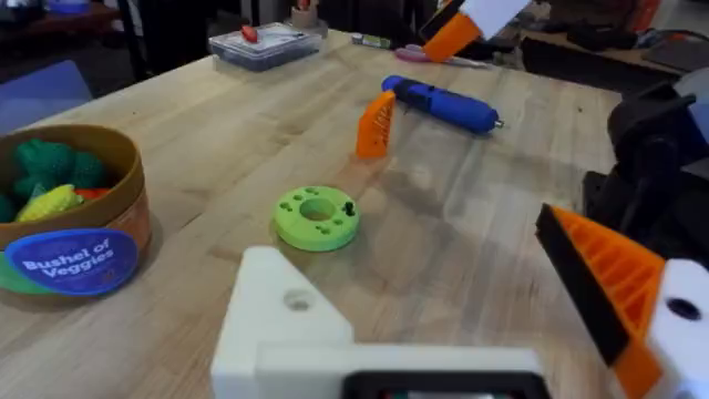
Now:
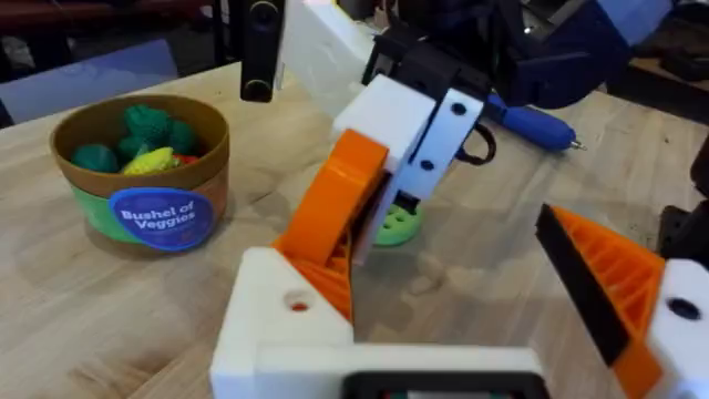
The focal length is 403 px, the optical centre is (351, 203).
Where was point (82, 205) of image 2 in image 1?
out of view
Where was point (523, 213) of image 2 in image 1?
[459, 199]
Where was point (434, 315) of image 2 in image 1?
[383, 315]
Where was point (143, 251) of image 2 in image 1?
[58, 300]
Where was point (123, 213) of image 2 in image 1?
[26, 264]
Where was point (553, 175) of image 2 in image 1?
[482, 157]
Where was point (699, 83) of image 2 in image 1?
[603, 52]
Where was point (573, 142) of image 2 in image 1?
[497, 122]
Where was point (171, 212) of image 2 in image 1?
[83, 254]
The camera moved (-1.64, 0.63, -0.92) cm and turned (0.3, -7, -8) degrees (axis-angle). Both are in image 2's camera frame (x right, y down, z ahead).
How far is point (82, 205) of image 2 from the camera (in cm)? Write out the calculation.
Match in image 1: out of view, so can't triangulate
Depth by eye ~ 32.3 cm
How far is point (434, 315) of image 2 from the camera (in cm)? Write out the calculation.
Match in image 1: (383, 315)
Lens distortion: small
With the camera's turn undone = (383, 315) rotated by (-0.3, 7, 8) degrees = (417, 326)
Shift in x = 417 - 434 = -17 px
Pixels from centre = 417 - 351 = 66 px
Depth = (focal length * move right - pixels from centre * move ahead) / shift = (403 * (-1.64) - 66 * (-0.92)) / (-17) = (-660.92 - (-60.72)) / (-17) = -600.2 / (-17) = 35.3 cm
